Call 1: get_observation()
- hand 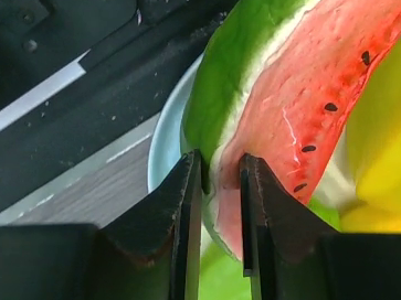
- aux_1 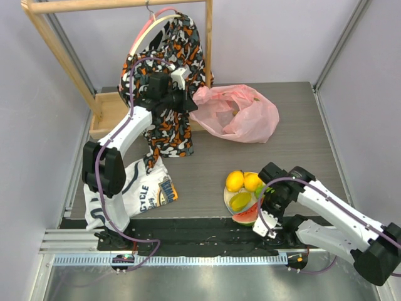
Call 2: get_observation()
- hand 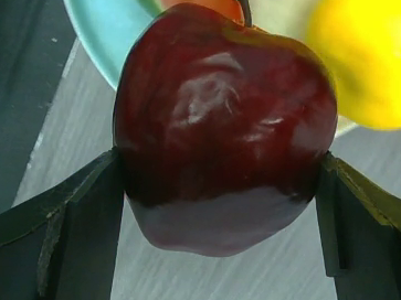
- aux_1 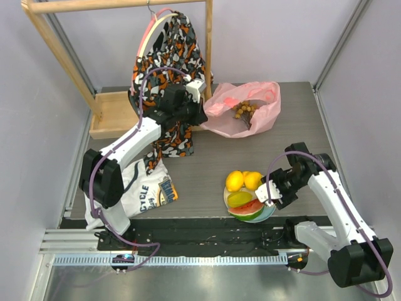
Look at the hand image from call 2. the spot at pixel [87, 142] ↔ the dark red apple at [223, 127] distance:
15.2 centimetres
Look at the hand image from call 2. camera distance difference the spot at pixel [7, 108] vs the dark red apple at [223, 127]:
13.3 centimetres
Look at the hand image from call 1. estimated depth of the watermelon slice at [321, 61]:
13.6 centimetres
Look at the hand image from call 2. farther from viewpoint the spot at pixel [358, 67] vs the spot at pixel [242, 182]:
The spot at pixel [358, 67]
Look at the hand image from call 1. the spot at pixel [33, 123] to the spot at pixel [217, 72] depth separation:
10.0 centimetres
